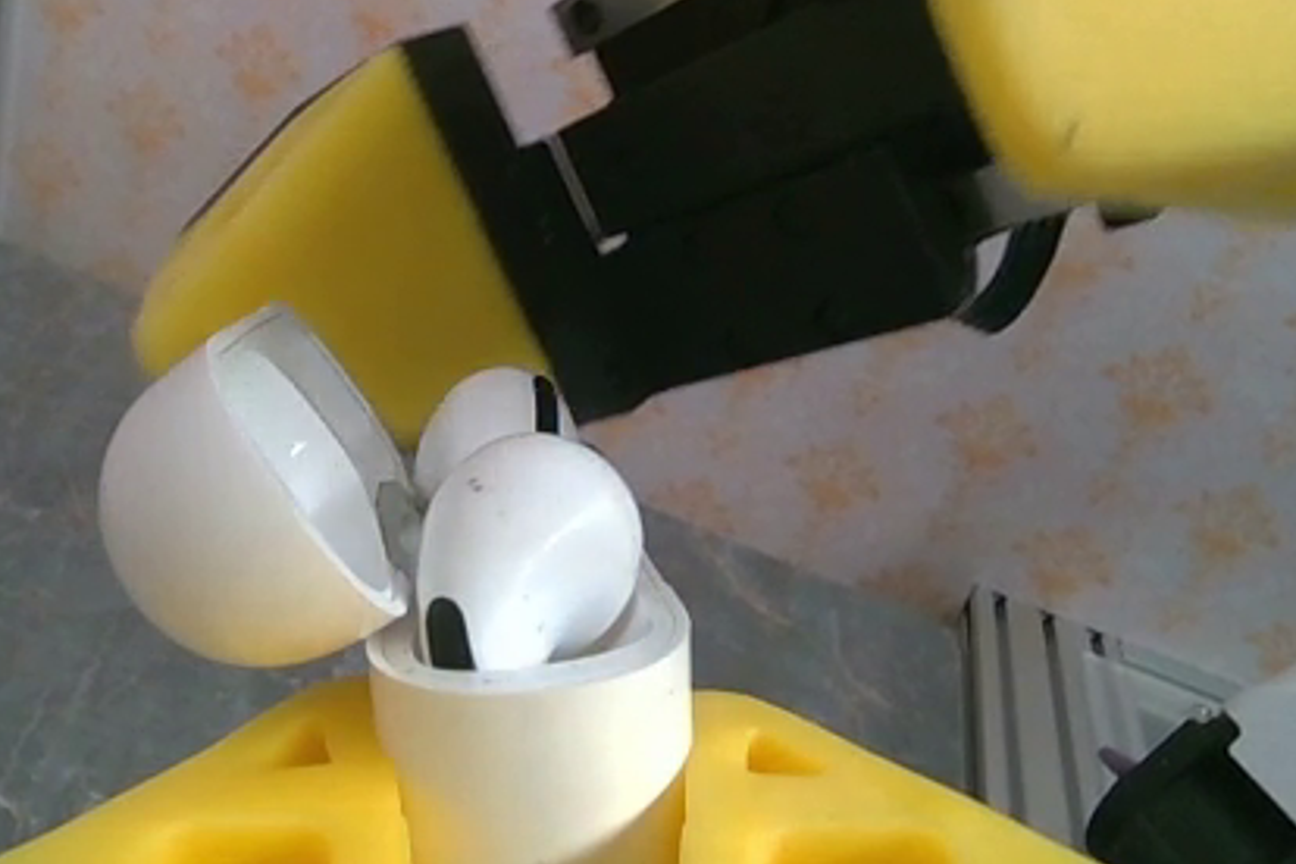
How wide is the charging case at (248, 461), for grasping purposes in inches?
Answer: Just about 0.8 inches.
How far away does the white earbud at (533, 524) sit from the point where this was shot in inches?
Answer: I'd say 3.0 inches.
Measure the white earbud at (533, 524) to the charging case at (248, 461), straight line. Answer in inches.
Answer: Approximately 0.7 inches.
